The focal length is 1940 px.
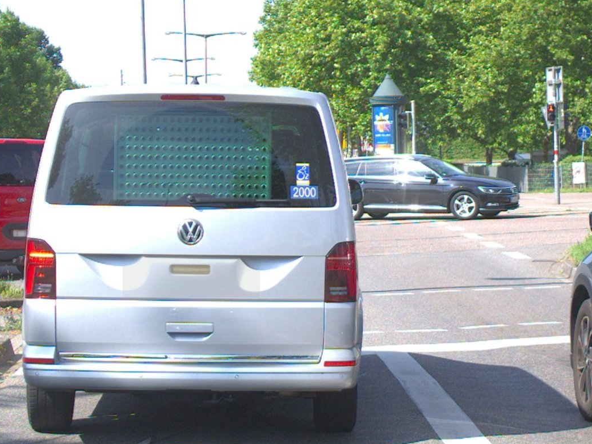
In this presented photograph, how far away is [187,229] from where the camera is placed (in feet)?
33.4

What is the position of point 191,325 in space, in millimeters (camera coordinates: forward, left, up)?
(9851, 529, -522)

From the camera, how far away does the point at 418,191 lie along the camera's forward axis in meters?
43.9

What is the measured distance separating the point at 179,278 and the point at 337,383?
37.7 inches

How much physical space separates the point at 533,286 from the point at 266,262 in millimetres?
13860

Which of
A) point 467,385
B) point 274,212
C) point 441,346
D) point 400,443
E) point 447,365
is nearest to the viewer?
point 274,212

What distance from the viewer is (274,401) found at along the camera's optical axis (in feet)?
32.2

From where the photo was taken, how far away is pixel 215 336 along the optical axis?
9861 millimetres

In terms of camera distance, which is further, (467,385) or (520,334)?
(520,334)

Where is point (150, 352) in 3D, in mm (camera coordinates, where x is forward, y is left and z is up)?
(9854, 737, -658)

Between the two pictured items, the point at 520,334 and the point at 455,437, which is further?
the point at 520,334

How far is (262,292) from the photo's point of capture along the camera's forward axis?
32.4ft

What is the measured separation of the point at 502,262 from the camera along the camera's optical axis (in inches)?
1109

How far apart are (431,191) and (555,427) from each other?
32.3 meters

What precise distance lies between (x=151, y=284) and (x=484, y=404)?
344 centimetres

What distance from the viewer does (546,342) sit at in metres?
16.7

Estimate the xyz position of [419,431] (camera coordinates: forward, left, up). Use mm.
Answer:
(11163, -706, -1186)

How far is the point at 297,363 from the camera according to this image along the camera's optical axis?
32.4 ft

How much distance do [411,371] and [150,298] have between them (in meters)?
4.69

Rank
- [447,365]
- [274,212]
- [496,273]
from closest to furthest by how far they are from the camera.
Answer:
[274,212]
[447,365]
[496,273]

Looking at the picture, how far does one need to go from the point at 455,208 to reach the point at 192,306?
33777mm

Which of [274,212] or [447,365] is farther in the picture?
[447,365]

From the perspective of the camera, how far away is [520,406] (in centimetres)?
1239
